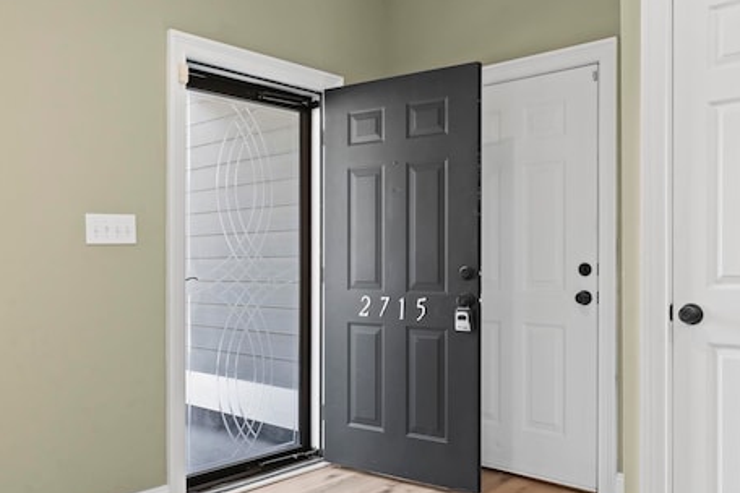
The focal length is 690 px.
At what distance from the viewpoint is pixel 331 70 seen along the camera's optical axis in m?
3.88

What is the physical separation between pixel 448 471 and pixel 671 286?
144cm

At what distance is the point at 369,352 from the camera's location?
3584 millimetres

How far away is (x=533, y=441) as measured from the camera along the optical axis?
3.56m

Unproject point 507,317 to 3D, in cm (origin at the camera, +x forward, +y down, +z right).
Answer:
(367, 37, 72)

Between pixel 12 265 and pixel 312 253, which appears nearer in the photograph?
pixel 12 265

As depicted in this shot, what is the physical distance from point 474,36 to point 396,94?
669 mm

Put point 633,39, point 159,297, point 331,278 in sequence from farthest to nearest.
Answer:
point 331,278 → point 159,297 → point 633,39

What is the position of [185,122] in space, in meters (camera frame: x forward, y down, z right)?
(3.15, -0.57, -0.84)

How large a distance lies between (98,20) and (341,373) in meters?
2.05

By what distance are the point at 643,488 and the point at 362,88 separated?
2.30 meters

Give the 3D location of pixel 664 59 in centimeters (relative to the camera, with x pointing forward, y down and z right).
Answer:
(242, -64, 101)

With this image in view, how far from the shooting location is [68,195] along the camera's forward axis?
8.95 feet

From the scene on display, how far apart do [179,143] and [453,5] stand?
1.79 meters

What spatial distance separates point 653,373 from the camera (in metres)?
2.42

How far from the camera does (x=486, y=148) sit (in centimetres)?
374

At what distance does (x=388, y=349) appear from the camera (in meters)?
3.52

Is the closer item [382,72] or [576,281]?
[576,281]

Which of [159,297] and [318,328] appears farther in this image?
[318,328]

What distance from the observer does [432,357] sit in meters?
3.38

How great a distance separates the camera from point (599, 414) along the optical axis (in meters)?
3.34

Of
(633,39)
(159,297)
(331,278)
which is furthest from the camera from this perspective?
(331,278)

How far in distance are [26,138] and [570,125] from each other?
245cm
